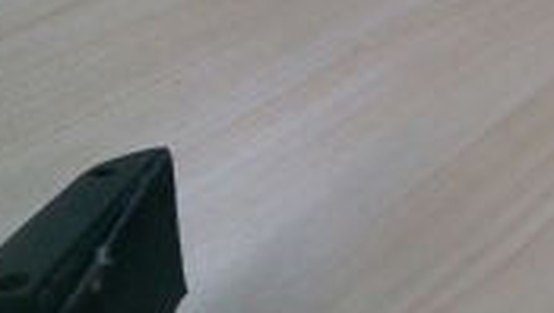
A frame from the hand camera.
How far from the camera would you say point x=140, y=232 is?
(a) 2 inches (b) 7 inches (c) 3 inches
c
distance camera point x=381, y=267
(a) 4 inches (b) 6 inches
b
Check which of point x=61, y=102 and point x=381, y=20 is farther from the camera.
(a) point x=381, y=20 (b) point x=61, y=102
a
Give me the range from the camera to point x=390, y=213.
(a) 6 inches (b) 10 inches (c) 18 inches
a
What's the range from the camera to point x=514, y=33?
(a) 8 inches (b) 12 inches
a
